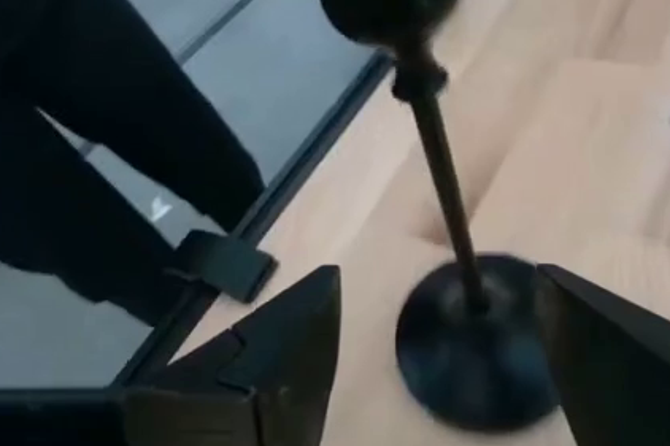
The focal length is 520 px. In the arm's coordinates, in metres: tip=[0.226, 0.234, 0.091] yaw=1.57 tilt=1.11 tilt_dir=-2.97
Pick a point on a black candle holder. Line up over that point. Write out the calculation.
Black candle holder: at (470, 345)
Going straight down, the gripper lands at: (506, 426)
Offset right in the picture ≈ -0.008 m
Offset up in the picture ≈ 0.027 m
Picture right, in the arm's axes = (cos(yaw), sin(yaw)) = (cos(1.57), sin(1.57)) = (0.001, 1.000)
Picture up, in the arm's axes = (-sin(yaw), cos(yaw)) = (-1.000, 0.001)
Move = offset right × picture right + offset up × picture up = -0.008 × (0.001, 1.000) + 0.027 × (-1.000, 0.001) = (-0.027, -0.008) m
New position = tip + move = (0.226, 0.234) + (-0.027, -0.008) = (0.199, 0.226) m
Length of the move = √((-0.027)² + (-0.008)²) = 0.028 m
Lined up already (within 0.02 m)? 0.028 ≥ 0.02, so no
